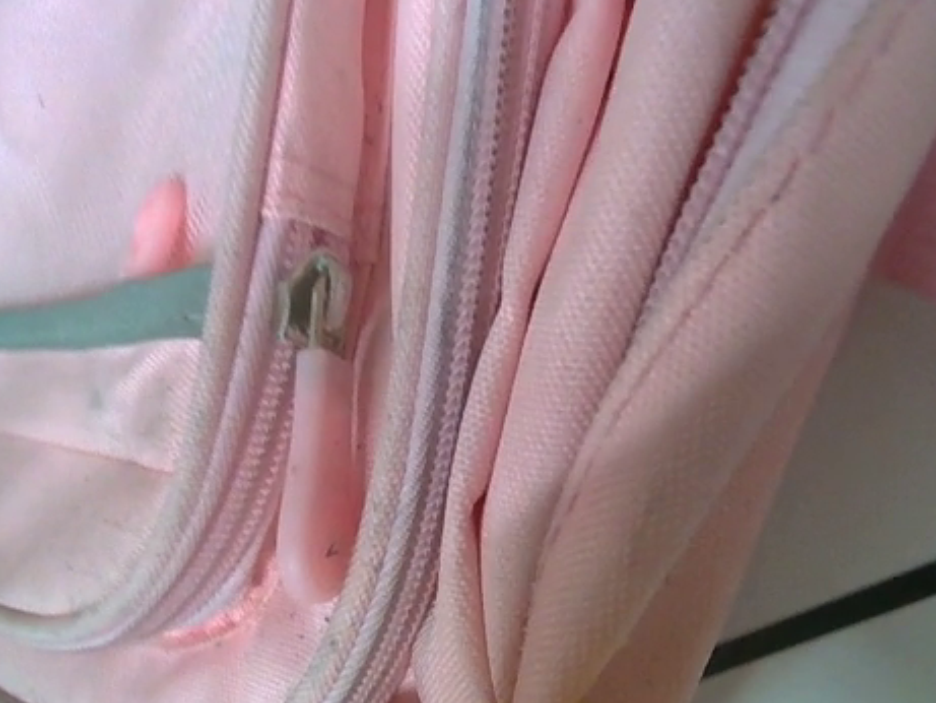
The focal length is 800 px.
> In this wrist photo, which way must the metal zip slider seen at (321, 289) be shifted sideways to sit at the horizontal centre?
[a] right [b] left
a
> For the metal zip slider seen at (321, 289) to reach the location of the large pink fabric backpack seen at (348, 330), what distances along the camera's left/right, up/down and forward/back are needed?
0.3cm to the right, then 0.6cm down, then 0.3cm forward
